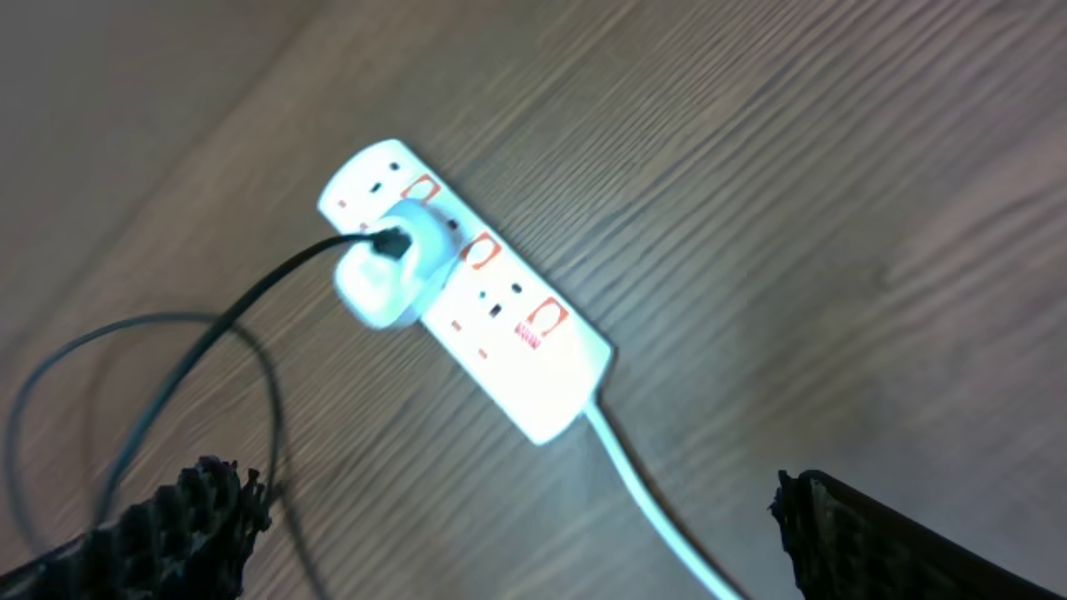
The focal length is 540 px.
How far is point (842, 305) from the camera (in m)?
0.28
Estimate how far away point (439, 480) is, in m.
0.33
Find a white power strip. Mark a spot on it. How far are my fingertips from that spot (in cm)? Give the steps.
Where the fingertips would meet: pixel (527, 496), depth ≈ 9.5 cm
White power strip: pixel (530, 350), depth ≈ 30.1 cm
Forward = object depth - fingertip depth = 30.1 - 9.5 = 20.6 cm
Right of the fingertips ≈ 0.2 cm
Down from the fingertips ≈ -0.5 cm
Total distance = sqrt(forward^2 + right^2 + down^2) = sqrt(20.6^2 + 0.2^2 + (-0.5)^2) = 20.6 cm
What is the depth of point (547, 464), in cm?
31.7
